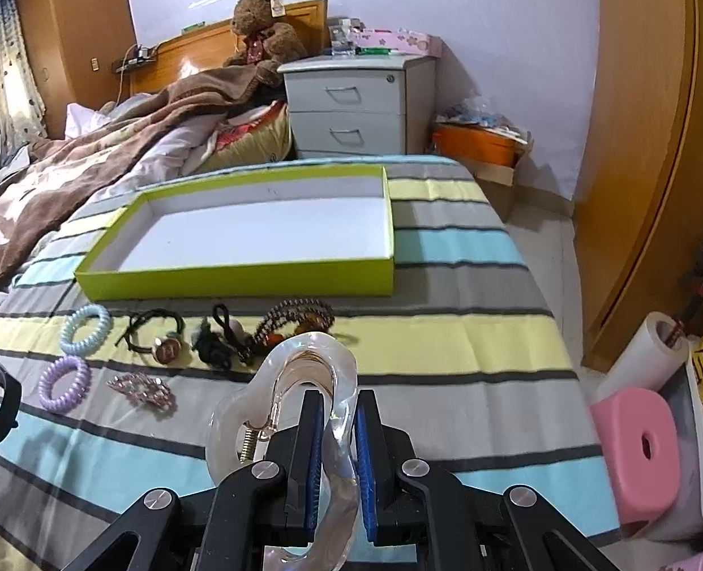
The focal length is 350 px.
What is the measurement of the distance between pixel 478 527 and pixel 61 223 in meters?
0.814

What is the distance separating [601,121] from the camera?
0.788 meters

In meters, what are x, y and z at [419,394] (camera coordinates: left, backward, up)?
(-0.037, -0.180, -0.059)

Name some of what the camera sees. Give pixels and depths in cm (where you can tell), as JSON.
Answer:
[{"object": "pink stool", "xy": [638, 444]}, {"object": "beaded bracelet", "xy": [293, 320]}, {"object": "orange tub", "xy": [474, 141], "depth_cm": 106.4}]

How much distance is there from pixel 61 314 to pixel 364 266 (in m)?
0.282

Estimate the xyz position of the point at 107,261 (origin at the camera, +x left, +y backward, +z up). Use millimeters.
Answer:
(239, -282, 29)

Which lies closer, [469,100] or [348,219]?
[348,219]

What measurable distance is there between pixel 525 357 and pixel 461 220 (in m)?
0.152

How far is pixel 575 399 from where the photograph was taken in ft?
0.543

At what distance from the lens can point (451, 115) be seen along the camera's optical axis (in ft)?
3.823

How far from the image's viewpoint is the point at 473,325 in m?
0.213

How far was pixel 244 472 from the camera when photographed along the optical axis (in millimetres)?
70

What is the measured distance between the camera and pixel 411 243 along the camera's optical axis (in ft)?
0.927

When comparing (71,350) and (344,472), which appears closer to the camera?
(344,472)

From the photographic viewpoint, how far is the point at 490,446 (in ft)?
0.502

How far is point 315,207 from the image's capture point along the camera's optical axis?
13.10 inches

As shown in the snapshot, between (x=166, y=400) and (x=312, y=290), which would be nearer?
(x=166, y=400)

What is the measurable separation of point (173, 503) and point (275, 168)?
423 millimetres
